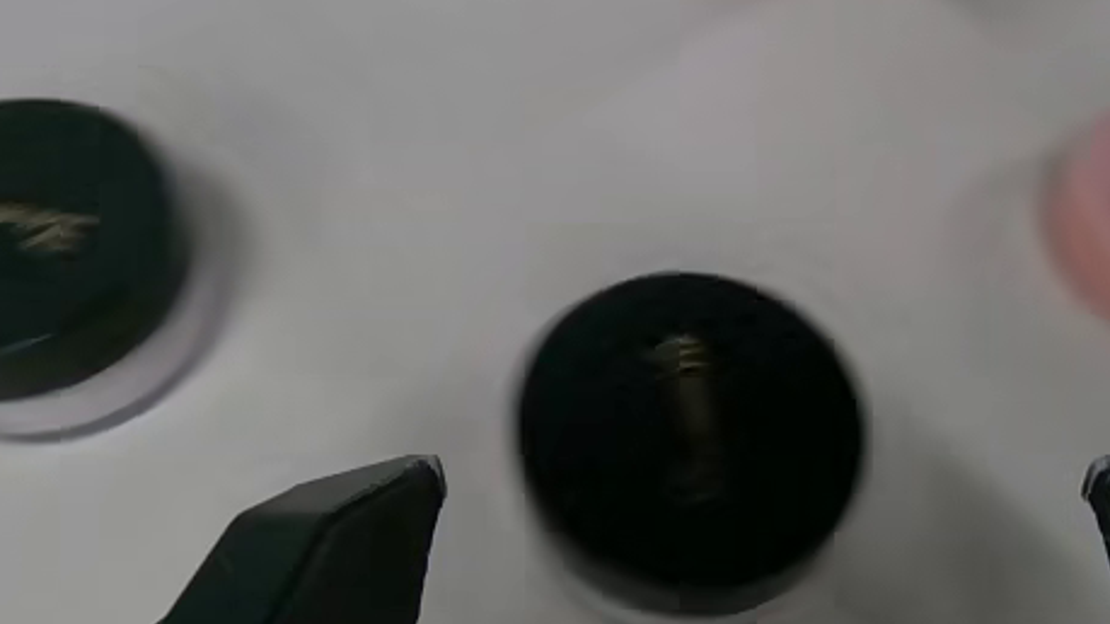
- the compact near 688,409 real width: 51 mm
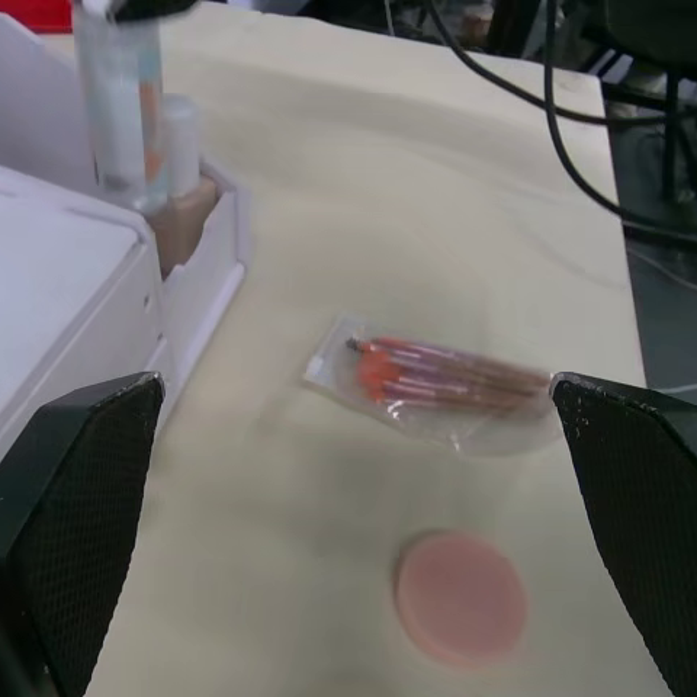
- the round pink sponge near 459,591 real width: 56 mm
